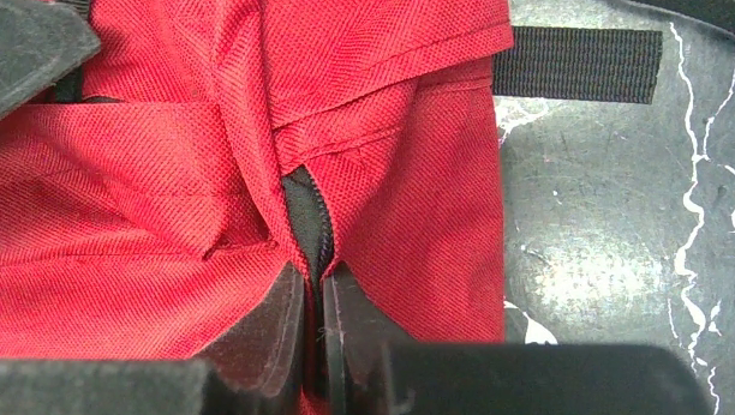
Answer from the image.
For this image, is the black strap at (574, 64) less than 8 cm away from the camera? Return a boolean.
False

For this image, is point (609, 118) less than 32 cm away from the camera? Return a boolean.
True

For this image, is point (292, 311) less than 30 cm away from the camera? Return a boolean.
True

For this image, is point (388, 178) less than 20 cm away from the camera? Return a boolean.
True

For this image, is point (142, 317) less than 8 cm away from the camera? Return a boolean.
False

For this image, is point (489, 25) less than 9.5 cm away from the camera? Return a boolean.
False

